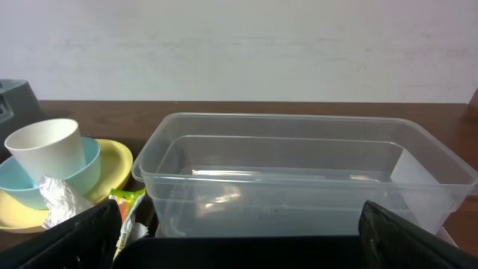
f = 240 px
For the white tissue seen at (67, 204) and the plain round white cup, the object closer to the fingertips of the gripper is the white tissue.
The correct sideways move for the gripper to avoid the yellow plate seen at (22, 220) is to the right.
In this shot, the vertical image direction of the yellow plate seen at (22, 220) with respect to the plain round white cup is down.
